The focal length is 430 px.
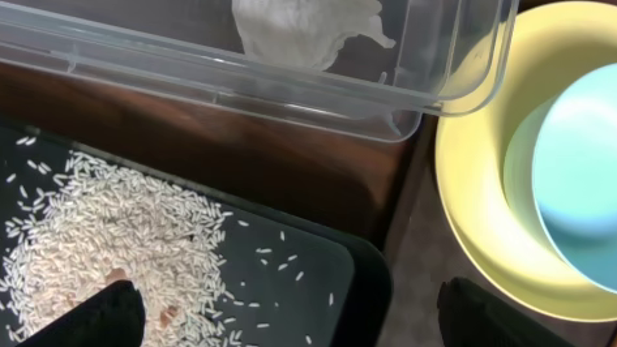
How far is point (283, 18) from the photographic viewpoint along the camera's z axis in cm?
21.4

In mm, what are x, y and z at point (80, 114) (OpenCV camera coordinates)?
(-134, -35, 239)

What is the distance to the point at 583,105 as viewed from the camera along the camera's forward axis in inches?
10.67

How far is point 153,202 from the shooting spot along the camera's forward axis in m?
0.240

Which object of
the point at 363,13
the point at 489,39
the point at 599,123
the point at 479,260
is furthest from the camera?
the point at 599,123

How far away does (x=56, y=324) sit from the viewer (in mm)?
70

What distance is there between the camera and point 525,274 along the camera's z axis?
26.7cm

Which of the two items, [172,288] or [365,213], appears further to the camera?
[365,213]

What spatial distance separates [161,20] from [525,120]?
22.8 cm

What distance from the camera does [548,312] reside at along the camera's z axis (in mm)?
261

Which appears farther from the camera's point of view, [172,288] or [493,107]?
[493,107]

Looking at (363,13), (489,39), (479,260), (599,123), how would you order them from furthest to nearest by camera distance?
1. (599,123)
2. (479,260)
3. (363,13)
4. (489,39)

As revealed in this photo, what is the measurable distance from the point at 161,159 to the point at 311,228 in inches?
3.80

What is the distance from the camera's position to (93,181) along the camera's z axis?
0.776 feet

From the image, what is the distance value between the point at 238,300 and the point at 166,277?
0.142 feet

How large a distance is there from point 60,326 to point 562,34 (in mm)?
305

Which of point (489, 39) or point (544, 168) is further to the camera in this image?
point (544, 168)

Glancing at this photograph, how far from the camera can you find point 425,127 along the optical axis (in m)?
0.261

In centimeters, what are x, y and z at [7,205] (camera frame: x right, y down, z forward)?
(-17.1, 1.8, 23.0)

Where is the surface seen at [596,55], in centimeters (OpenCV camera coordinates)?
(18.4, -7.6, 27.4)

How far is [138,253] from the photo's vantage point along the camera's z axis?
23.1cm

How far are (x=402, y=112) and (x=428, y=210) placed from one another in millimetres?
61

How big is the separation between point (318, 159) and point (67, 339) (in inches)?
7.74
